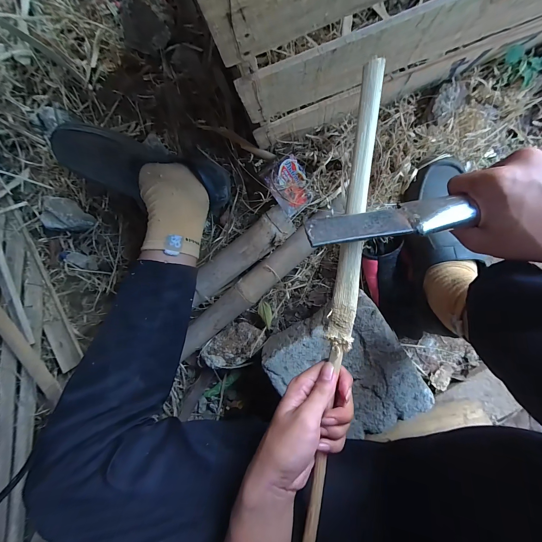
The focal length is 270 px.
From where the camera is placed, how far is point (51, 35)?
0.448 m

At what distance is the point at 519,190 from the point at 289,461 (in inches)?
11.50

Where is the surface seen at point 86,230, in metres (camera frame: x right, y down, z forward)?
(-0.353, -0.078, 0.510)

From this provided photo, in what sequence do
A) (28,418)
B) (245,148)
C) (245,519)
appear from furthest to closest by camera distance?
(28,418), (245,148), (245,519)

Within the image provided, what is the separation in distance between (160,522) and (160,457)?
0.062m

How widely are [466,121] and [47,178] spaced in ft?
2.372

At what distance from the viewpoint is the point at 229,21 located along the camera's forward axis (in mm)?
174

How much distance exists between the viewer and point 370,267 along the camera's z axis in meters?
0.422

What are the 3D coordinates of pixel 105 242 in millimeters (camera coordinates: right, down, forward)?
(-305, -53, 493)

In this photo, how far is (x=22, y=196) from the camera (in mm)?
513

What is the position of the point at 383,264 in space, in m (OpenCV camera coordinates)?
(0.174, -0.010, 0.412)

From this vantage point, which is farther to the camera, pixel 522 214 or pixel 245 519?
pixel 245 519

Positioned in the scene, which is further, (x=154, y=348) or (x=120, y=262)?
(x=120, y=262)

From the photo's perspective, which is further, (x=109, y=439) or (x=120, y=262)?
(x=120, y=262)

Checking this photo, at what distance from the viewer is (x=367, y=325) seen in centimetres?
38.0

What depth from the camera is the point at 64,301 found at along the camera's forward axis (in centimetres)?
52.1

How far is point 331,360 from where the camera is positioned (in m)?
0.279

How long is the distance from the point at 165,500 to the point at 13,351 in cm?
40.6

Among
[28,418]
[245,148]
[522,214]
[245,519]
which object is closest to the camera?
[522,214]

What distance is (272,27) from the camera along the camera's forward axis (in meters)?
0.192

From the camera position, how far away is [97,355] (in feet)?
1.160

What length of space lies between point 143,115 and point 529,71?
23.67 inches

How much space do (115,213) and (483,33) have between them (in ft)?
1.961
